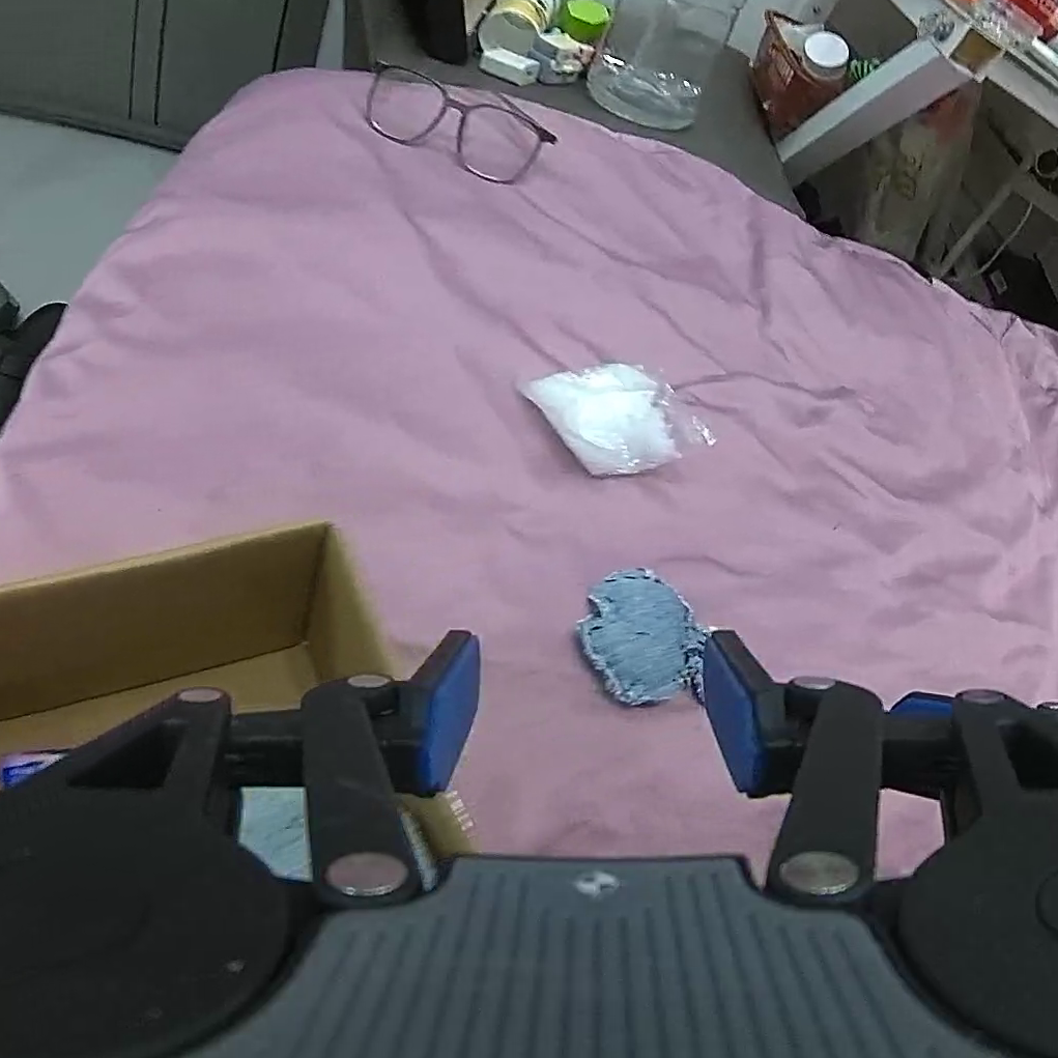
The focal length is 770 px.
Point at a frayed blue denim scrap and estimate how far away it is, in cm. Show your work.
Pixel: (639, 649)
Edge pixels: (601, 581), (678, 694)
Size in the image = √((678 − 601)² + (694 − 581)²) = 137 px
True size ≈ 6.1 cm
Distance from the camera = focal length × true size ÷ size in the image = 770 × 6.1 ÷ 137 = 34.3 cm
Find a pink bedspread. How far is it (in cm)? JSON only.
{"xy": [810, 291], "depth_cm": 55.3}
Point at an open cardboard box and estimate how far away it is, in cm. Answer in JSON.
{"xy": [114, 602], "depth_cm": 19.6}
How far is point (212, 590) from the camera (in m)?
0.217
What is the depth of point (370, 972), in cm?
4.8
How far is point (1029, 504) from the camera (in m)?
0.515
